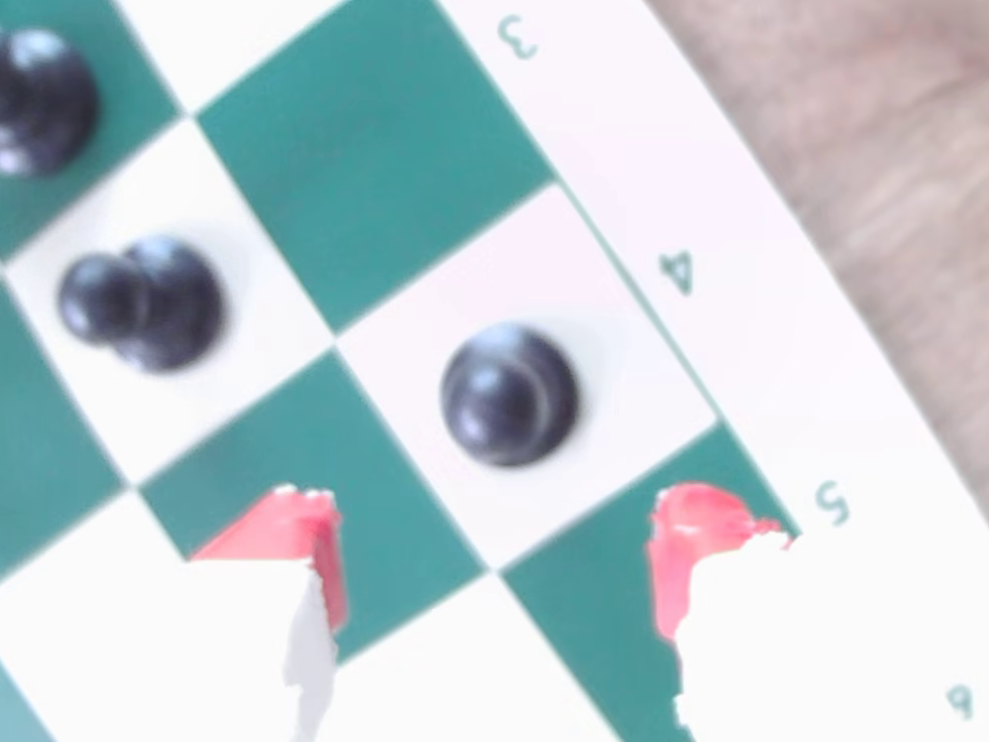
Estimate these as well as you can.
For the glossy black pawn at 507,376, the width is 1.7 centimetres.
From the viewpoint of this photo, the glossy black pawn at 507,376 is 14.9 centimetres away.
